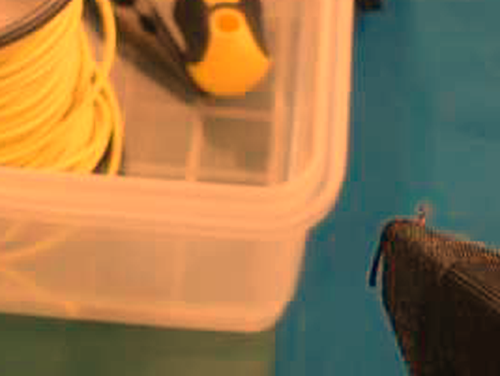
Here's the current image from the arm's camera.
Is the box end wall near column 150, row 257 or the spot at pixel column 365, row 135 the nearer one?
The box end wall near column 150, row 257.
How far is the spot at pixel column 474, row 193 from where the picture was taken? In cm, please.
36.4 cm.
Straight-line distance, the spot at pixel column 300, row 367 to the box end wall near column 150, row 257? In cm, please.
6.2 cm.
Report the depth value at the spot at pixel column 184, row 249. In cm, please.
28.6 cm.
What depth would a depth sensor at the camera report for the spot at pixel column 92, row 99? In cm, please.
33.6 cm.
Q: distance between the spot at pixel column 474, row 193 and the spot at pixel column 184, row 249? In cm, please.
11.5 cm.
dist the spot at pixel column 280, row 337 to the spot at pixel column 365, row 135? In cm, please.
7.7 cm.
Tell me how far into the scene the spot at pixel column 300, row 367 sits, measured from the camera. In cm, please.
32.7 cm.
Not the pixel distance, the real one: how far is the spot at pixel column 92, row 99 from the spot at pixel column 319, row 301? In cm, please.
8.6 cm.
